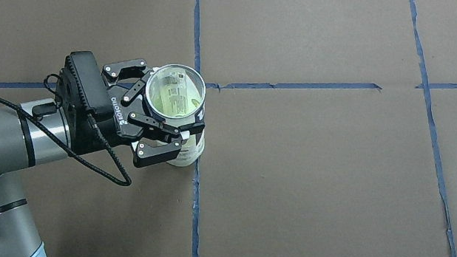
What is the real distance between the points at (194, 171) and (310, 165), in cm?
19.1
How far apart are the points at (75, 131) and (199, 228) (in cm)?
30.1
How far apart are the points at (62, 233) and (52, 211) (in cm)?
4.2
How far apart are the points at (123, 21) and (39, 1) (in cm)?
16.1
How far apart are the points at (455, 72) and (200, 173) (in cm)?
48.2
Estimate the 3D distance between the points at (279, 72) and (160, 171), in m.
0.271
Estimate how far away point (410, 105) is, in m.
0.889
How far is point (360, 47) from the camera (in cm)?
92.8
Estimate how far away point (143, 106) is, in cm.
65.9
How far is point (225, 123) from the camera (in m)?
0.872
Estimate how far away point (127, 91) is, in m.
0.659
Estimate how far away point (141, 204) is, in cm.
82.2
